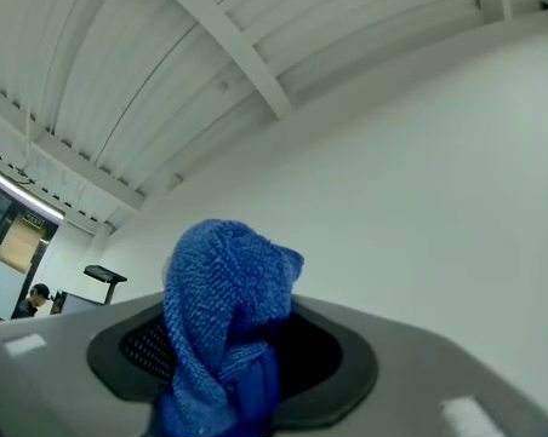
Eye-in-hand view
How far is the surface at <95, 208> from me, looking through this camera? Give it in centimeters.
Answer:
191 centimeters
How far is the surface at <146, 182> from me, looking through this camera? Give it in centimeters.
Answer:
156 centimeters
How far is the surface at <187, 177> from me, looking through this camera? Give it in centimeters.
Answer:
138 centimeters
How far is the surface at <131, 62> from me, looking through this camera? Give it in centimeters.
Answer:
67 centimeters
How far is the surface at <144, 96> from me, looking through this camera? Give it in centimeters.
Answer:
88 centimeters
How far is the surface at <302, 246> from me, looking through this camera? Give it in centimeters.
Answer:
60 centimeters
